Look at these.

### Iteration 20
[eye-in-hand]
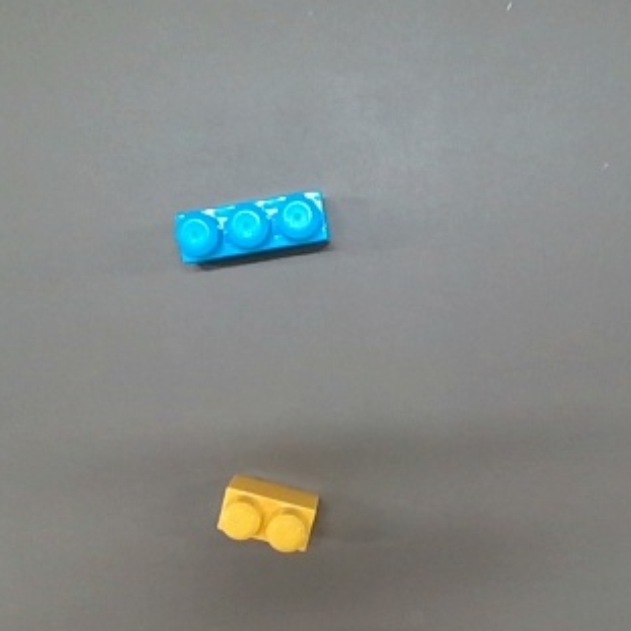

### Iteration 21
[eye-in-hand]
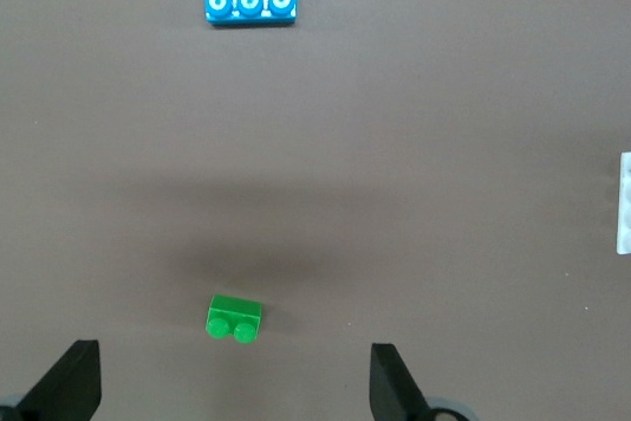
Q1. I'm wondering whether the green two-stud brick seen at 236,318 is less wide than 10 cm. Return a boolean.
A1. true

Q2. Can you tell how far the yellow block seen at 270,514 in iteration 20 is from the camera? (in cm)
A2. 52.6

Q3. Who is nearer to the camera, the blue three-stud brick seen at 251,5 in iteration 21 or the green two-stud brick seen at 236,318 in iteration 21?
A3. blue three-stud brick

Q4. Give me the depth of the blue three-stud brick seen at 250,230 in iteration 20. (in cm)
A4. 48.3

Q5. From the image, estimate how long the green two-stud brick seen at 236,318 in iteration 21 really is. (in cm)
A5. 6.5

